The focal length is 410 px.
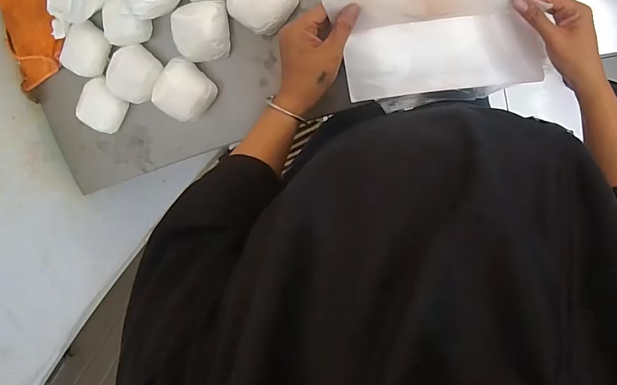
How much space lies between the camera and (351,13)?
409mm

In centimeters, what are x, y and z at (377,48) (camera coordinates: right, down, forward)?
(8.2, -17.7, 47.5)

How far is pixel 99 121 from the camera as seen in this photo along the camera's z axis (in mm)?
558

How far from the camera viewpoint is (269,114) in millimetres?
436

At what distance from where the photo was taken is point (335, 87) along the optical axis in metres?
0.49

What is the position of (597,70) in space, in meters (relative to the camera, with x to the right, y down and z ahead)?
(0.301, -0.133, 0.338)

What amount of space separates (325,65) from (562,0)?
0.27m

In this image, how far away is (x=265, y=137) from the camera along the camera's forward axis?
0.43 metres

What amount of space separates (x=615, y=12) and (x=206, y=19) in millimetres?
547

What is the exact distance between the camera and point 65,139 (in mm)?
624

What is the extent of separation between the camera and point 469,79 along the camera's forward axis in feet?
1.53

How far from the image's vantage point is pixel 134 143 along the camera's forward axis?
0.60m

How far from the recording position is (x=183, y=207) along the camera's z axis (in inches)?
15.85

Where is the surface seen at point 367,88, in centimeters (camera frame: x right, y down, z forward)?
(7.1, -13.0, 49.3)
